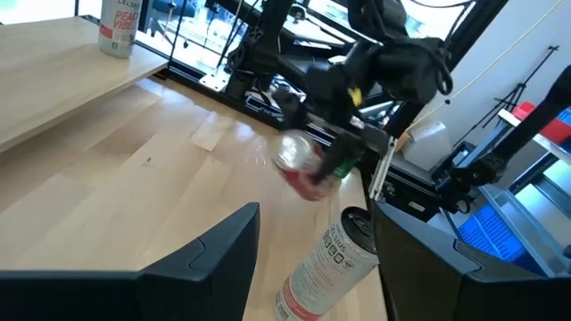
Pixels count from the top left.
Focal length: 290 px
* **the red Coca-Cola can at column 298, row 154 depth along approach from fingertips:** 0.257 metres.
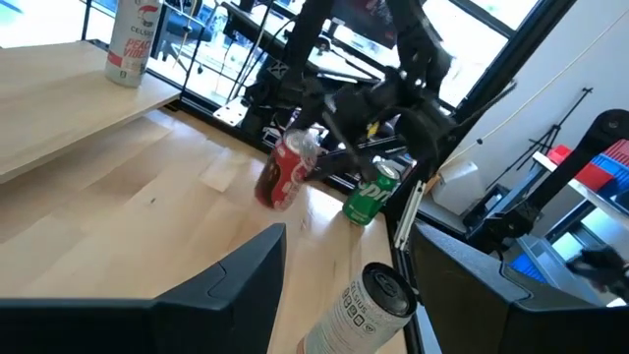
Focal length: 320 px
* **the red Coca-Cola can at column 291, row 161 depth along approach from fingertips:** 0.354 metres.
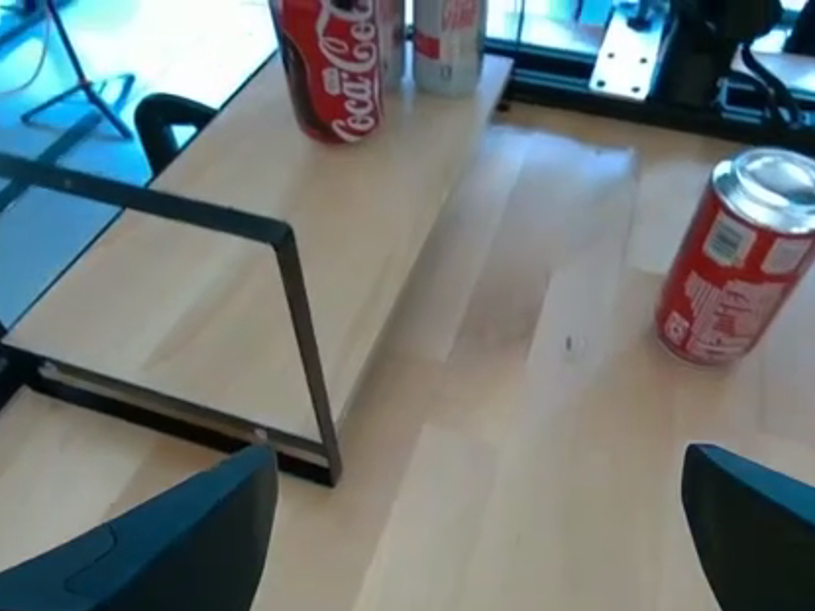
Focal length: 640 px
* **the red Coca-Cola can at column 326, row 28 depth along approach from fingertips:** 0.345 metres.
